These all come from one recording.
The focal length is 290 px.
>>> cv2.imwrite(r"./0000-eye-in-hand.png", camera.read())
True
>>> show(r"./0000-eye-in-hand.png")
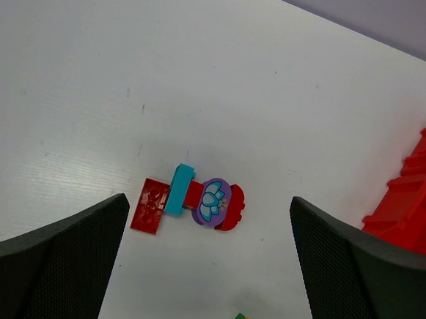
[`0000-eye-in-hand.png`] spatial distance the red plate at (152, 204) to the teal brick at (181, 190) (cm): 4
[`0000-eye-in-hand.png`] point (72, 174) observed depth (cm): 35
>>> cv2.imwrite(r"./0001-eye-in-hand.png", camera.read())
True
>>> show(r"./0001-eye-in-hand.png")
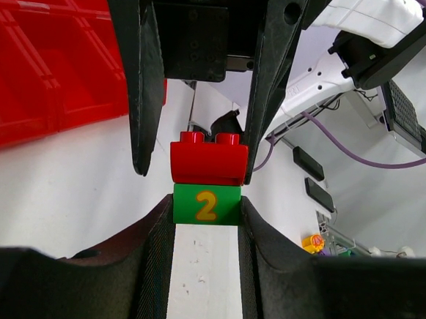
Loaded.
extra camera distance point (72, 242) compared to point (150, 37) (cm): 23
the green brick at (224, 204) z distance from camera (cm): 14
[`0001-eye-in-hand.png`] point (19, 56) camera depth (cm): 39
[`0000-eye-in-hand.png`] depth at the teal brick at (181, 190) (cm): 36
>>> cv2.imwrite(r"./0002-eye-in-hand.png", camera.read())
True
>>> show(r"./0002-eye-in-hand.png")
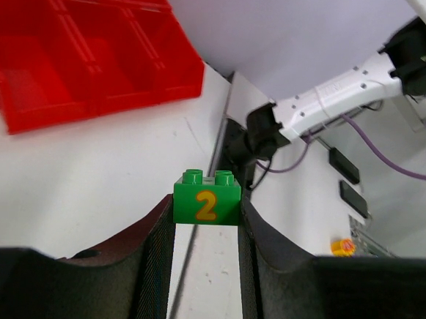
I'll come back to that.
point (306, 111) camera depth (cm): 48
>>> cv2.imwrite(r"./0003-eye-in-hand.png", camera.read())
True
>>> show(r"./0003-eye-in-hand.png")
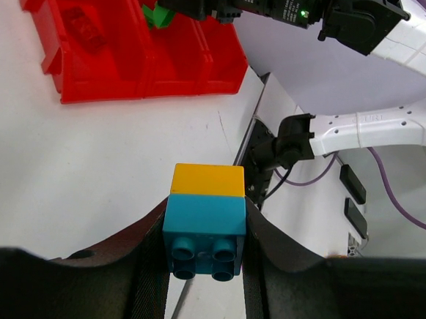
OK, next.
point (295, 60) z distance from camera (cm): 75
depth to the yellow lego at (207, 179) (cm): 12
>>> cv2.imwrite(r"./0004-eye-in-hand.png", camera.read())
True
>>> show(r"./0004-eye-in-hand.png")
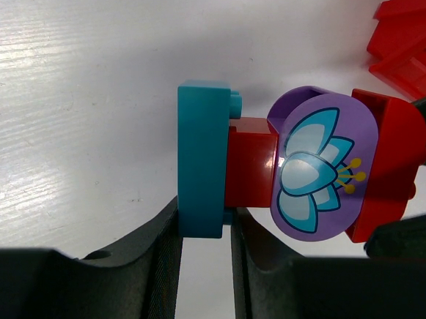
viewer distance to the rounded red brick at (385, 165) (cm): 11
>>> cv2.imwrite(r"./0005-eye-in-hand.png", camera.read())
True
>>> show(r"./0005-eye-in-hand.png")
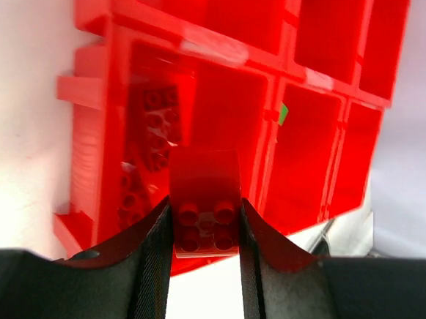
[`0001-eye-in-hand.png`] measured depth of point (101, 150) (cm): 48
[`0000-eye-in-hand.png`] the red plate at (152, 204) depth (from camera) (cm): 36
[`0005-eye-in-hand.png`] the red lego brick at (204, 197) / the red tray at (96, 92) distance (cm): 7
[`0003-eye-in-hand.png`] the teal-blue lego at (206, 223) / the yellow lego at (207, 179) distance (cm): 2
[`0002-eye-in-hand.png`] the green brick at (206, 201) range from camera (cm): 14
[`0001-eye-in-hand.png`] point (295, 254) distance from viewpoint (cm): 8
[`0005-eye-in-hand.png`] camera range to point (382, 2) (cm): 34
